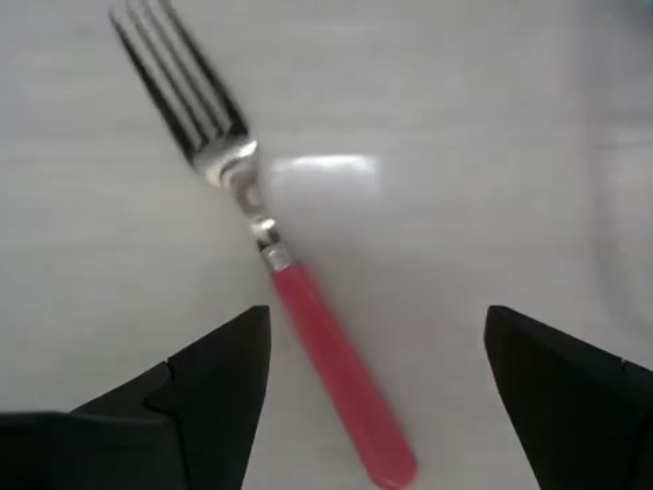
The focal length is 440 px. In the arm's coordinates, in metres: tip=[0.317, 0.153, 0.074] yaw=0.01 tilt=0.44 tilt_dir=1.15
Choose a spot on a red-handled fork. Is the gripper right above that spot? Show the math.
Red-handled fork: pixel (309, 285)
Going straight down, the gripper lands at: (327, 304)
Offset right in the picture ≈ -0.008 m
Offset up in the picture ≈ 0.008 m
Picture right, in the arm's axes = (cos(yaw), sin(yaw)) = (cos(0.01), sin(0.01)) = (1.000, 0.010)
Picture up, in the arm's axes = (-sin(yaw), cos(yaw)) = (-0.010, 1.000)
Move = offset right · picture right + offset up · picture up = -0.008 · (1.000, 0.010) + 0.008 · (-0.010, 1.000) = (-0.008, 0.008) m
Target = tip + move = (0.317, 0.153) + (-0.008, 0.008) = (0.309, 0.161) m
Distance to move = √((-0.008)² + 0.008²) = 0.011 m
Lined up (within 0.02 m)? 0.011 < 0.02, so yes
